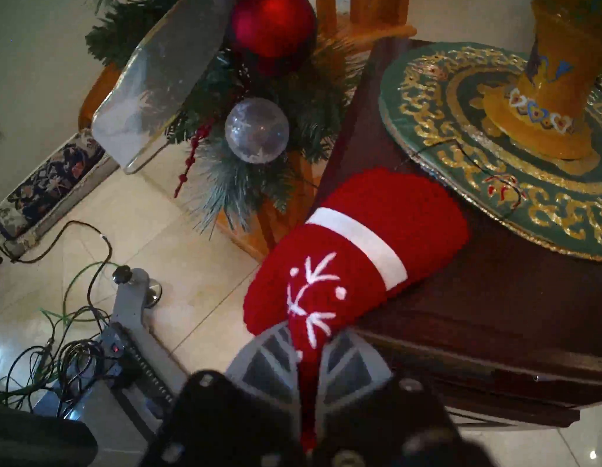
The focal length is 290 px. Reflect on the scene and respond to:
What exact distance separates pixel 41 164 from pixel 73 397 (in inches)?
47.11

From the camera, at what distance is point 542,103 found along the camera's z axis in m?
0.162

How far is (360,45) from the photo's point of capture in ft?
2.046

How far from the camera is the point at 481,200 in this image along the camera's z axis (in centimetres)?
14.8

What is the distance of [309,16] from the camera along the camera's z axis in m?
0.225

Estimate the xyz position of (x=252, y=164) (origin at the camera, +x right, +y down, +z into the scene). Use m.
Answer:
(-0.066, -0.094, 0.382)

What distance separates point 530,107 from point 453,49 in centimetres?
12.8

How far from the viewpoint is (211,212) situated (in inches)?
16.43

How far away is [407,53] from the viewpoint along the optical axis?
25.2cm

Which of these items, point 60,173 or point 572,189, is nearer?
point 572,189

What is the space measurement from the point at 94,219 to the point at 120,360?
768 millimetres

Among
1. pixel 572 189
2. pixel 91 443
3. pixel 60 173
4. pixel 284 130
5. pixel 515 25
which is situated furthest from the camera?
pixel 60 173

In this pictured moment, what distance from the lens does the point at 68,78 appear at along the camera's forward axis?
115.5 centimetres

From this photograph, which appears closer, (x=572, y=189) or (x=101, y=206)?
(x=572, y=189)

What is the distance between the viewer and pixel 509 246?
0.135m

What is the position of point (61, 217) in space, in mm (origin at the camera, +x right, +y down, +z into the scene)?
(-1095, -81, 1177)

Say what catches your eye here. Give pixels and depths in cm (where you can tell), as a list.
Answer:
- thin dark string (467, 156)
- mitten (347, 250): 9.3 cm
- dark wooden cabinet (504, 303): 11.9 cm

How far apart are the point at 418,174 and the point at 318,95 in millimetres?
181
